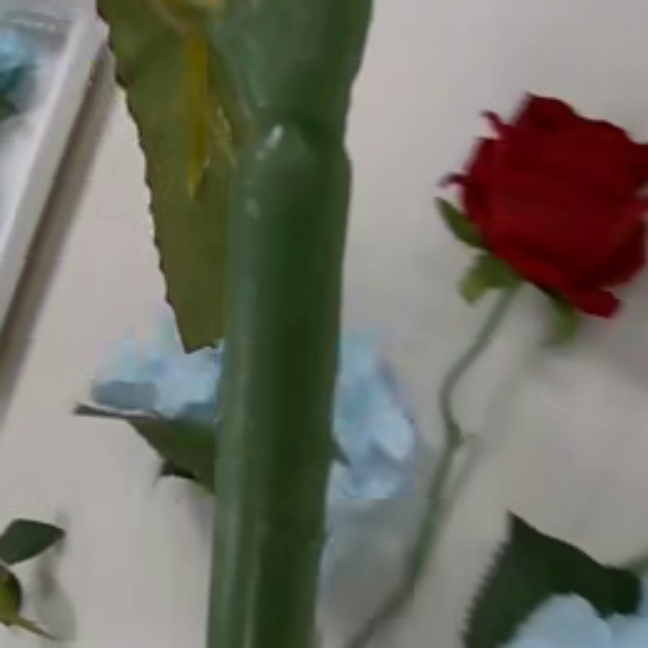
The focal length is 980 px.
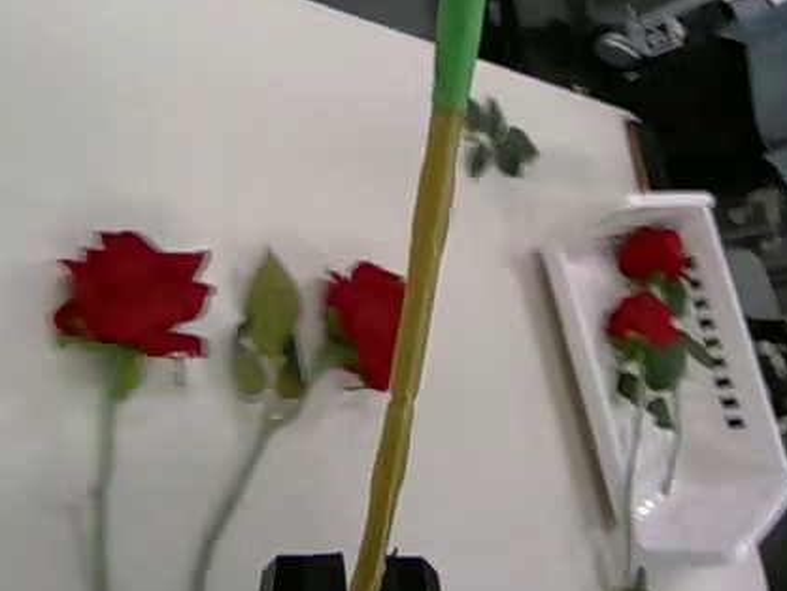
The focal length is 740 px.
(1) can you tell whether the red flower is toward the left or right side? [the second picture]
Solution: left
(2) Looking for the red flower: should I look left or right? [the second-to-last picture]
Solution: right
